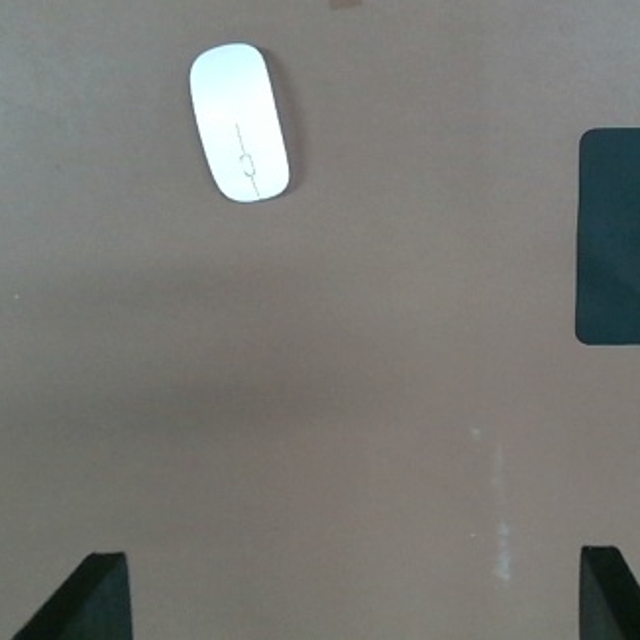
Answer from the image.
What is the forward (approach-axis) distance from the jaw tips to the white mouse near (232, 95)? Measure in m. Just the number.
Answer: 0.403
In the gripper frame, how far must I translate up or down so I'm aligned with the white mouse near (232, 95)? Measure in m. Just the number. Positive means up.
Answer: 0.159
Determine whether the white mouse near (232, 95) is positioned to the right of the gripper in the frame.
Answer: Nope.
